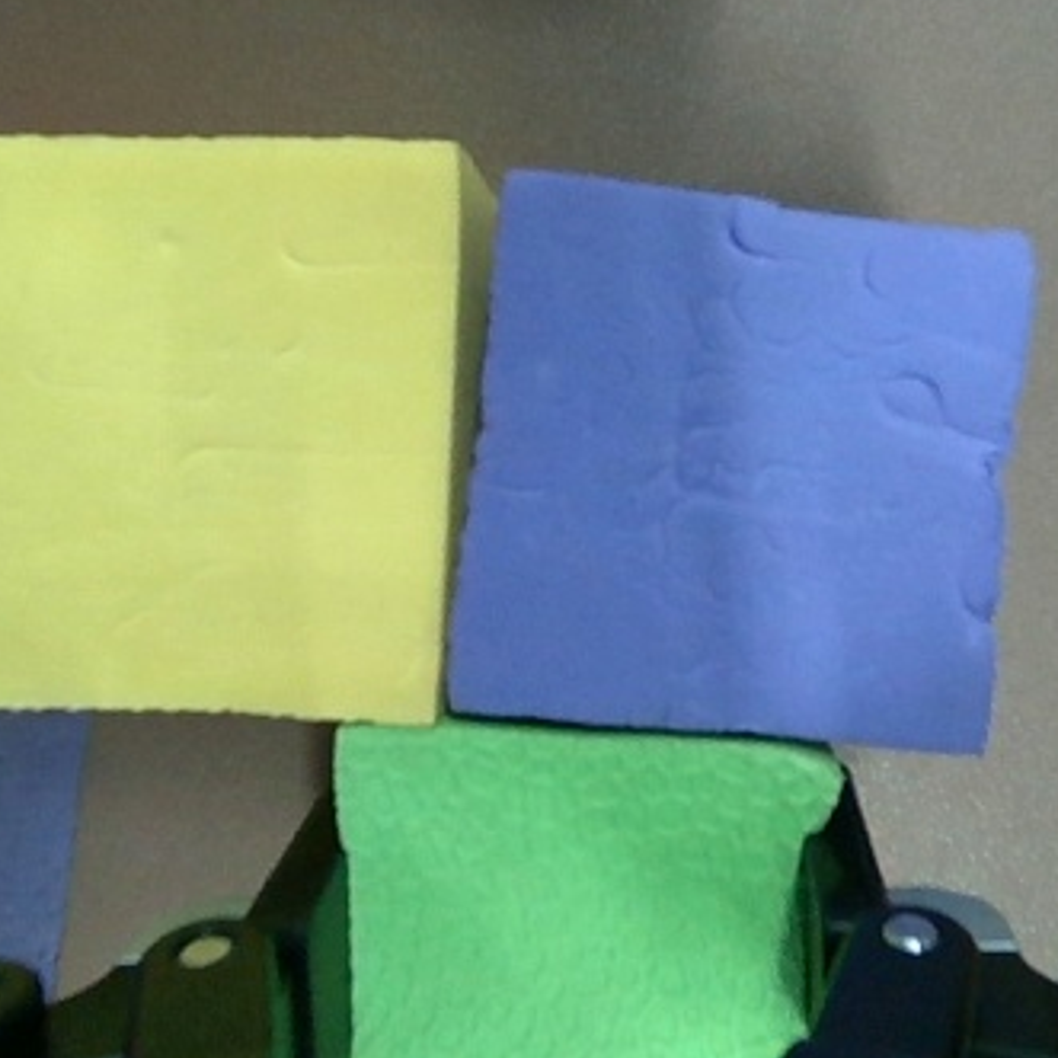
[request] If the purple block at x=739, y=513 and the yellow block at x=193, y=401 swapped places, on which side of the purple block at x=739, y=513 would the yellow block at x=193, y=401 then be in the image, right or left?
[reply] right
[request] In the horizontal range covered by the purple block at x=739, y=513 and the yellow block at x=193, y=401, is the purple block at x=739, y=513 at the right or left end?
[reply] right
